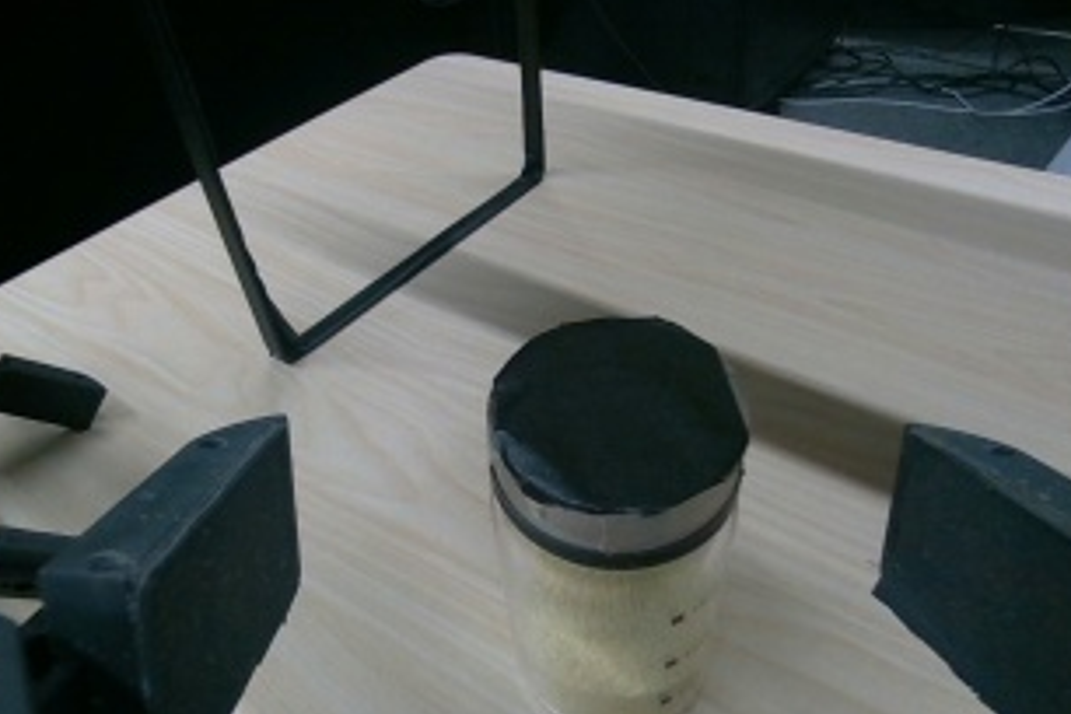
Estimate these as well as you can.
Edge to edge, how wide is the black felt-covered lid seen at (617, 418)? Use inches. Roughly 2.0 inches.
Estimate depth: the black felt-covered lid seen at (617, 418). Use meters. The camera is 0.154 meters from the black felt-covered lid seen at (617, 418).
